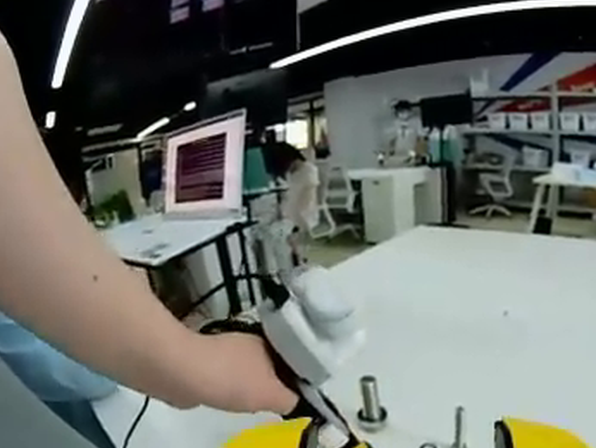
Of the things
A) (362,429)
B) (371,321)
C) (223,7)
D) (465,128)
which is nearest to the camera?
(362,429)

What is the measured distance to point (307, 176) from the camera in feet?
8.82

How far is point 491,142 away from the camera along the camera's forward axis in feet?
16.60

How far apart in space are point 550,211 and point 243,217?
4.04 metres

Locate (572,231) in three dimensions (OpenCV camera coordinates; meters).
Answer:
(2.962, 0.020, 3.144)

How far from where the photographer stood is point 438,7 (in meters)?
3.96

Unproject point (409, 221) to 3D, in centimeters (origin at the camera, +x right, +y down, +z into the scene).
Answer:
(120.7, -3.6, 383.3)

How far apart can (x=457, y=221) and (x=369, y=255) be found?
3732 millimetres

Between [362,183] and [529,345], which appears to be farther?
[362,183]

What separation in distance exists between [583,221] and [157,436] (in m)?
4.73

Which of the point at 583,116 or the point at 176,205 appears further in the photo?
the point at 583,116

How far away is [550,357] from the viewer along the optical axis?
0.40m

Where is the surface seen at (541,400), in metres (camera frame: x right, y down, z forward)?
(0.283, 0.213, 0.325)

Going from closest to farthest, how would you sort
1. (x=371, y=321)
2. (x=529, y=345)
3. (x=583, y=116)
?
(x=529, y=345) → (x=371, y=321) → (x=583, y=116)

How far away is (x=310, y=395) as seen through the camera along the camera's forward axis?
0.26m

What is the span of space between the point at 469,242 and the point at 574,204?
4169mm

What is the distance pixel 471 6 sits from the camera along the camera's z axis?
11.156 feet

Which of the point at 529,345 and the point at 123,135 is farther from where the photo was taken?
the point at 123,135

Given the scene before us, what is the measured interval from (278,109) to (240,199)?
1.46 meters

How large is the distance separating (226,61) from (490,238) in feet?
3.02

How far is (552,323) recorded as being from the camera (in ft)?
1.59

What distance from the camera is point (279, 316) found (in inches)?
10.51

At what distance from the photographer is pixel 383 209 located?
3.76 metres
